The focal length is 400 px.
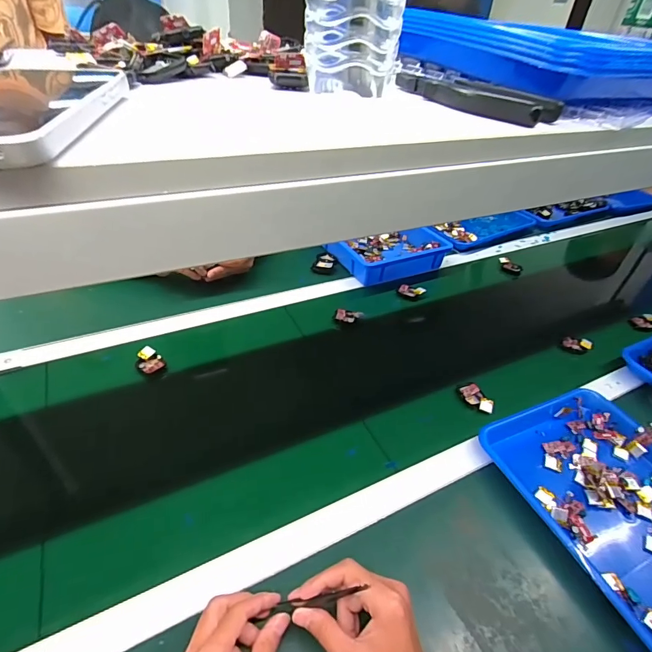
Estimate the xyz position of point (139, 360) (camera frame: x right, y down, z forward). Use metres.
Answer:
(-0.301, 0.056, 0.643)

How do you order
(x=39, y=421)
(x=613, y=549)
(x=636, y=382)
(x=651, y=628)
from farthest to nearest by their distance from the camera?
(x=39, y=421), (x=636, y=382), (x=613, y=549), (x=651, y=628)

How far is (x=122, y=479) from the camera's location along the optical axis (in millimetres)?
862

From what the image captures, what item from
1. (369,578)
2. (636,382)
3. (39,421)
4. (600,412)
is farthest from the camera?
(39,421)

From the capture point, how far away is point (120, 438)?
0.87 metres

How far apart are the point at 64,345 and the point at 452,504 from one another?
661 millimetres

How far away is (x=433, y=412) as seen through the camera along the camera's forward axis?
2.029ft

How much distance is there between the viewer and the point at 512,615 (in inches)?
16.25

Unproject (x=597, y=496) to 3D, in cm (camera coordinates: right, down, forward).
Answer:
(34.6, 21.7, 50.7)

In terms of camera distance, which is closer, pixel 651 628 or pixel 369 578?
pixel 369 578

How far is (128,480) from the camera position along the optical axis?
0.86 meters

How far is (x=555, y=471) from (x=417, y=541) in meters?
0.23

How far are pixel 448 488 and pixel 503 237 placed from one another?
814mm

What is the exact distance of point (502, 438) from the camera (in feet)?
1.80

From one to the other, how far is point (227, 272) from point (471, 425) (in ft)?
1.73

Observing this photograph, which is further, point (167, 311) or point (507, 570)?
point (167, 311)

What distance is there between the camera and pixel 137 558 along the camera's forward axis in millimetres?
431

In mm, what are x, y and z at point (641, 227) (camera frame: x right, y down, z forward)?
(1103, -345, 1388)

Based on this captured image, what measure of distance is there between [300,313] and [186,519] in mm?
423

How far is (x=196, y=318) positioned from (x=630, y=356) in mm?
790

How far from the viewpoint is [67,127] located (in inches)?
6.92

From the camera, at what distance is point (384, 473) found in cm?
52.9
